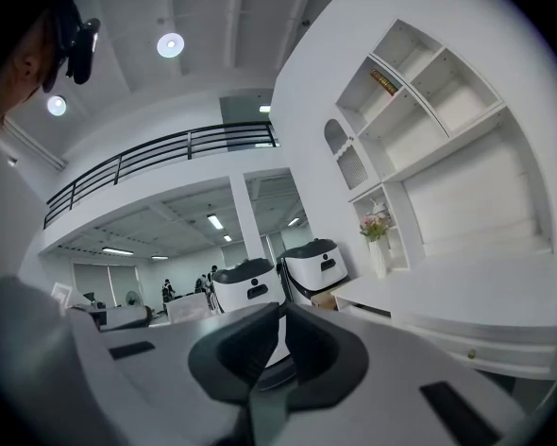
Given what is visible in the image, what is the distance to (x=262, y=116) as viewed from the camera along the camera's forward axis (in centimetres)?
415.7

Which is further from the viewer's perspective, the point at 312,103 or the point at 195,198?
the point at 195,198

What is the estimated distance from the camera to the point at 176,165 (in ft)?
6.303

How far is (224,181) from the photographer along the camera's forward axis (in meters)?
2.207

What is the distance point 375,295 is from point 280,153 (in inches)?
97.98

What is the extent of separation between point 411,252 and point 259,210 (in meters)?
4.283

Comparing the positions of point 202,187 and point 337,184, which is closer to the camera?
point 337,184

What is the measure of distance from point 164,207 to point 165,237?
7.077ft

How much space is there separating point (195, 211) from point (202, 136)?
66.63 inches

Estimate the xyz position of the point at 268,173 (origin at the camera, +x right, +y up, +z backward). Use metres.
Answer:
(-0.170, 0.847, -2.380)

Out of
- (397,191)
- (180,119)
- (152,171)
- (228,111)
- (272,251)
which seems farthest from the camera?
(272,251)

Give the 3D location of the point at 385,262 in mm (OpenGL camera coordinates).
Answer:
(632, -225, -707)

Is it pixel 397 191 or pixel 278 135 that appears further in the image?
pixel 278 135

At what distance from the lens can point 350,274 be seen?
1432mm

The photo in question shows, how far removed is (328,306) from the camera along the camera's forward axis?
0.828m

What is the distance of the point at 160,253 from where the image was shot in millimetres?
5038

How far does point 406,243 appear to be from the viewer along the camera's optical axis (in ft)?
2.021

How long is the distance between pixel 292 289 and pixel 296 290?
8.7 cm

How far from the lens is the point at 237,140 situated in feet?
8.388

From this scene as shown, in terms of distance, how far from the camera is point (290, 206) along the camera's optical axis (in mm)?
5224

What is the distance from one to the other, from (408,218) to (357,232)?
591 mm

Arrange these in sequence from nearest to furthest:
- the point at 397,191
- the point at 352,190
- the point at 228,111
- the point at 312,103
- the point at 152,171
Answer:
1. the point at 397,191
2. the point at 352,190
3. the point at 312,103
4. the point at 152,171
5. the point at 228,111

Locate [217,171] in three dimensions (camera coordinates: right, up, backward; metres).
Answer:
(-0.934, 0.796, -2.057)
